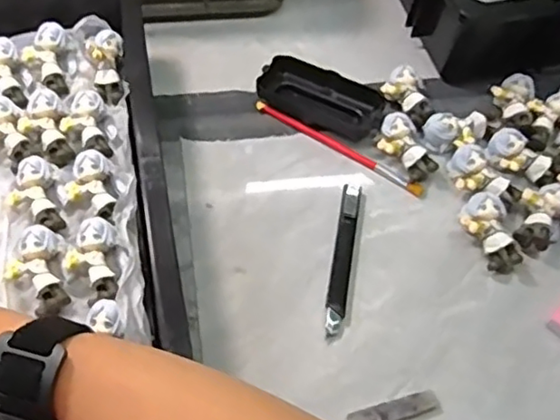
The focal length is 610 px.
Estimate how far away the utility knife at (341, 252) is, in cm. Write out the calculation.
Edge pixels: (355, 184), (330, 340)
Real span parallel to the image plane ≈ 11.8 cm
Span in pixels = √((355 − 330)² + (340 − 184)²) = 158 px
Distance from the camera = focal length × real span ÷ span in pixels = 610 × 11.8 ÷ 158 = 45.6 cm
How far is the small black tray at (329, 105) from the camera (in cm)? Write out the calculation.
Edge pixels: (258, 77), (380, 127)
Real span parallel to the image plane ≈ 11.4 cm
Span in pixels = √((380 − 258)² + (127 − 77)²) = 132 px
Distance from the camera = focal length × real span ÷ span in pixels = 610 × 11.4 ÷ 132 = 52.7 cm
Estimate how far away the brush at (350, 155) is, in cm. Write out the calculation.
Edge pixels: (255, 103), (423, 194)
Real span parallel to the image plane ≈ 15.9 cm
Span in pixels = √((423 − 255)² + (194 − 103)²) = 191 px
Distance from the camera = focal length × real span ÷ span in pixels = 610 × 15.9 ÷ 191 = 50.8 cm
